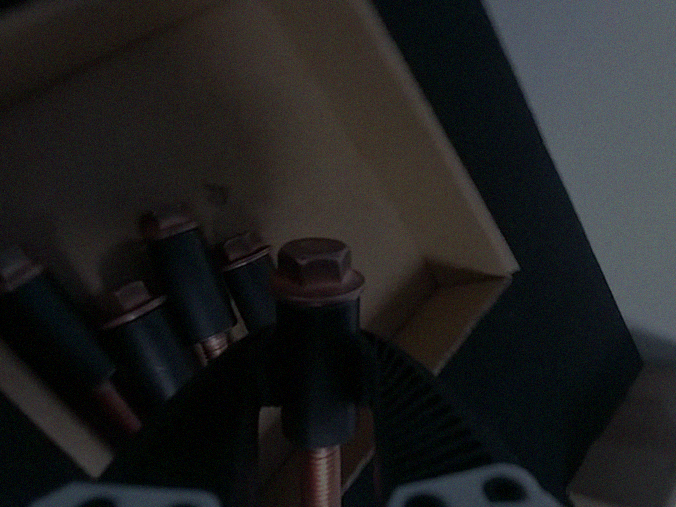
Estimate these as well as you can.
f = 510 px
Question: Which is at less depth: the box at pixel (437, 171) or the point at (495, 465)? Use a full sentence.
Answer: For the box at pixel (437, 171) versus the point at (495, 465), closer to the camera is the point at (495, 465).

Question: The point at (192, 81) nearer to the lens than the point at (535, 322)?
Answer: Yes

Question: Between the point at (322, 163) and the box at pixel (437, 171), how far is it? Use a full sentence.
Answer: A string stretched from the box at pixel (437, 171) to the point at (322, 163) would measure 4.9 centimetres.

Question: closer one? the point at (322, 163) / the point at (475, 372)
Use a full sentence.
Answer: Out of the point at (322, 163) and the point at (475, 372), closest to the camera is the point at (322, 163).

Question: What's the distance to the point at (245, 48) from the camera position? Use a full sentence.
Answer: The point at (245, 48) lies at roughly 20.6 centimetres from the camera.

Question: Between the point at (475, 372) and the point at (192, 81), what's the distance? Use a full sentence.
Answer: The real-world distance between the point at (475, 372) and the point at (192, 81) is approximately 19.4 centimetres.

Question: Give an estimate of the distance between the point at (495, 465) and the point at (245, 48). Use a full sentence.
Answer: The straight-line distance between the point at (495, 465) and the point at (245, 48) is 18.0 centimetres.

